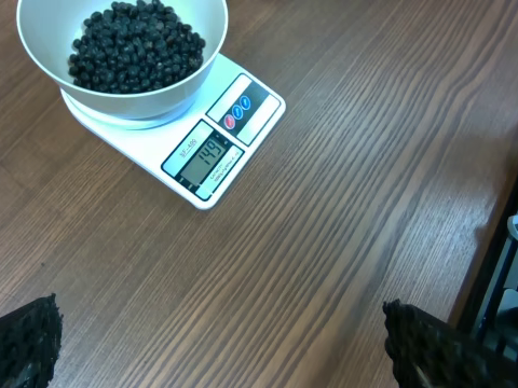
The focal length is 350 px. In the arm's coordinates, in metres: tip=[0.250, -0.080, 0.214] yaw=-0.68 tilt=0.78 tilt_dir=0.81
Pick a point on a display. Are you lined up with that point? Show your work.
Display: at (212, 151)
Spot straight below the gripper: (208, 313)
Offset right in the image ≈ -0.001 m
Offset up in the image ≈ 0.151 m
Image right, in the arm's axes = (cos(yaw), sin(yaw)) = (cos(-0.68), sin(-0.68)) = (0.778, -0.629)
Image up, in the arm's axes = (-sin(yaw), cos(yaw)) = (0.629, 0.778)
Move = offset right · image right + offset up · image up = -0.001 · (0.778, -0.629) + 0.151 · (0.629, 0.778) = (0.094, 0.118) m
New position = tip + move = (0.250, -0.080) + (0.094, 0.118) = (0.344, 0.038) m
Length of the move = √(0.094² + 0.118²) = 0.151 m
Lined up (within 0.02 m)? 0.151 ≥ 0.02, so no
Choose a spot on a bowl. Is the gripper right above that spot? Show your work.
Bowl: at (51, 19)
Spot straight below the gripper: (208, 313)
Offset right in the image ≈ -0.147 m
Offset up in the image ≈ 0.244 m
Image right, in the arm's axes = (cos(yaw), sin(yaw)) = (cos(-0.68), sin(-0.68)) = (0.778, -0.629)
Image up, in the arm's axes = (-sin(yaw), cos(yaw)) = (0.629, 0.778)
Move = offset right · image right + offset up · image up = -0.147 · (0.778, -0.629) + 0.244 · (0.629, 0.778) = (0.039, 0.282) m
New position = tip + move = (0.250, -0.080) + (0.039, 0.282) = (0.289, 0.202) m
Length of the move = √(0.039² + 0.282²) = 0.285 m
Lined up (within 0.02 m)? 0.285 ≥ 0.02, so no
